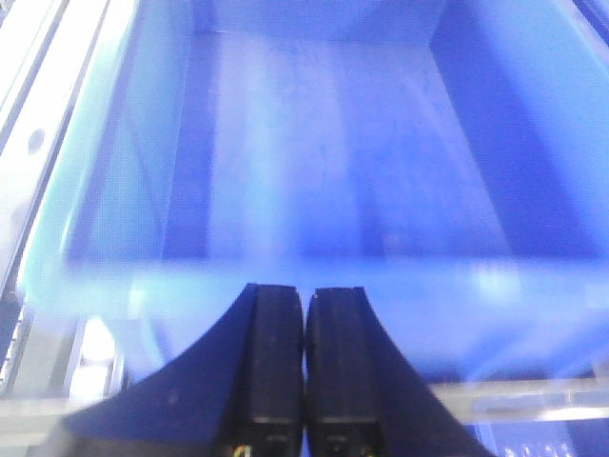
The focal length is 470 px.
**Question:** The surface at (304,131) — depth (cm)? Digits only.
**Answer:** 50.1

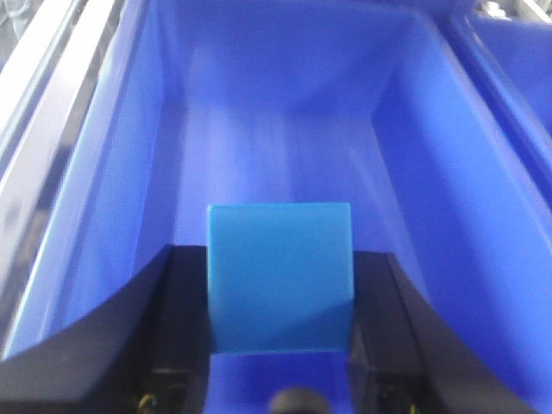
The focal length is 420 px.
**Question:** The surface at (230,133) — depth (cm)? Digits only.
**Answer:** 57.2

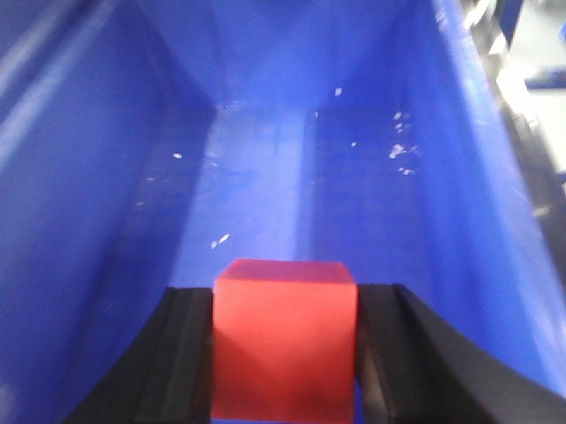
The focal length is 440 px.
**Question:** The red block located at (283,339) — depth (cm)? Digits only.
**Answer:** 9.9

